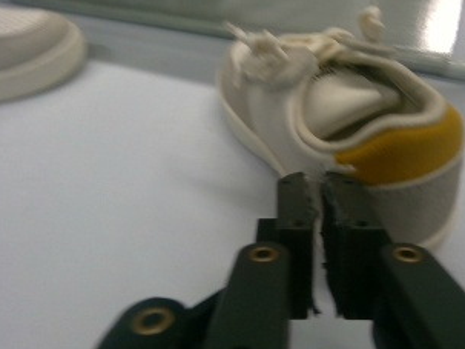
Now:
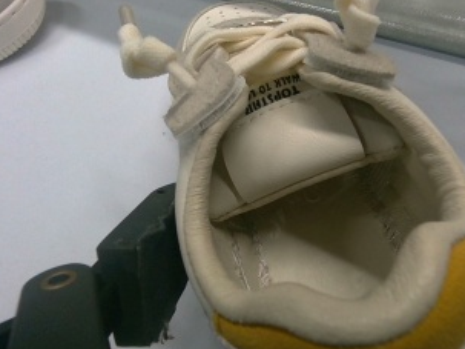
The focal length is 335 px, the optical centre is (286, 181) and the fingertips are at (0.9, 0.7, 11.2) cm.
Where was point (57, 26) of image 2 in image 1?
[92, 61]
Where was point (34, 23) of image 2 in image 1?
[78, 57]
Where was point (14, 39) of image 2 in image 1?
[64, 68]
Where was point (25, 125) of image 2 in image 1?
[86, 130]
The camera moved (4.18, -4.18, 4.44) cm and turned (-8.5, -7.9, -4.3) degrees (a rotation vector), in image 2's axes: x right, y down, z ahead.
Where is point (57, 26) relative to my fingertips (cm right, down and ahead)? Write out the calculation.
Same point in image 1: (92, 61)
Lens distortion: small
With the camera's turn undone = (92, 61) rotated by (8.5, 7.9, 4.3) degrees = (150, -1)
Parallax in x = 150 - 57 = 93 px
Pixels from centre = 150 - 286 = -136 px
Depth = (focal length * move right - pixels from centre * move ahead) / parallax = (335 * 4.18 - (-136) * 4.44) / 93 = (1400.3 - (-603.84)) / 93 = 2004.14 / 93 = 21.5 cm
Right of the camera ≈ -14.9 cm
Down from the camera ≈ -10.0 cm
From the fingertips = (right, down, depth) - fingertips = (-14.9, -10.0, 21.5) - (0.9, 0.7, 11.2) = (-15.8, -10.7, 10.3) cm
Between the fingers? no
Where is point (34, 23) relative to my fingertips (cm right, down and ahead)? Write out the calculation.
Same point in image 1: (78, 57)
Lens distortion: small
With the camera's turn undone = (78, 57) rotated by (8.5, 7.9, 4.3) degrees = (137, -6)
Parallax in x = 137 - 34 = 103 px
Pixels from centre = 137 - 286 = -149 px
Depth = (focal length * move right - pixels from centre * move ahead) / parallax = (335 * 4.18 - (-149) * 4.44) / 103 = (1400.3 - (-661.56)) / 103 = 2061.86 / 103 = 20.0 cm
Right of the camera ≈ -15.2 cm
Down from the camera ≈ -9.5 cm
From the fingertips = (right, down, depth) - fingertips = (-15.2, -9.5, 20.0) - (0.9, 0.7, 11.2) = (-16.1, -10.2, 8.8) cm
Between the fingers? no
